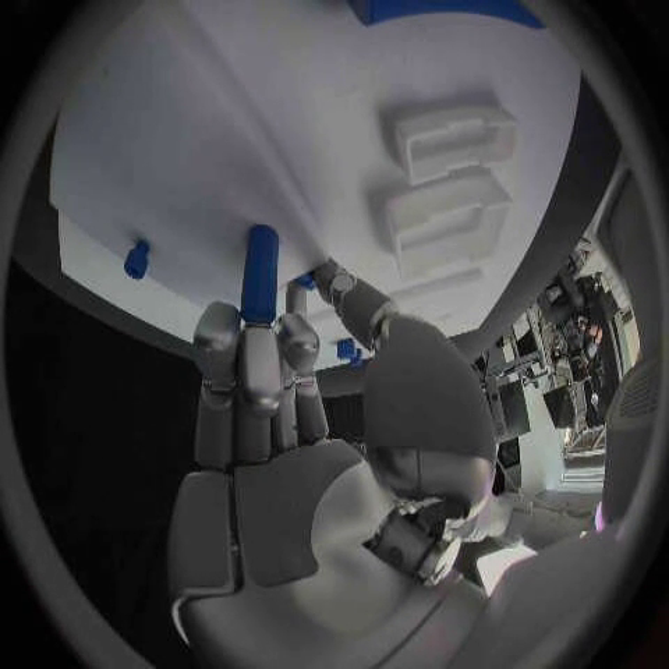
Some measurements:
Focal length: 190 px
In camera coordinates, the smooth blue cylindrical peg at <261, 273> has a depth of 0.078 metres.
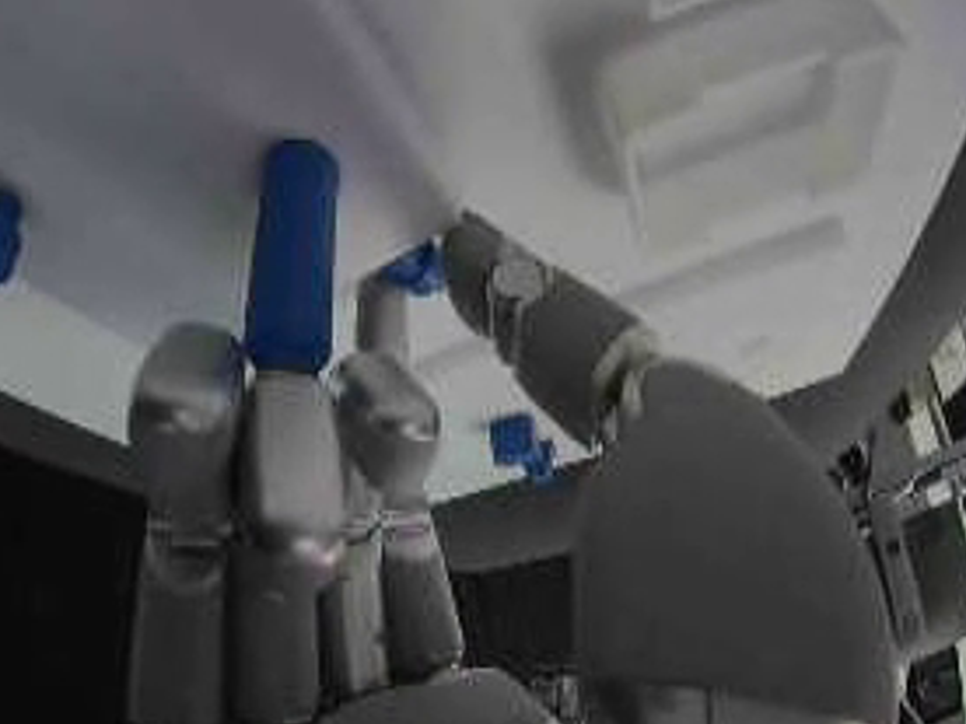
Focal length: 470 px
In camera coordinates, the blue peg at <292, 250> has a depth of 0.081 metres.
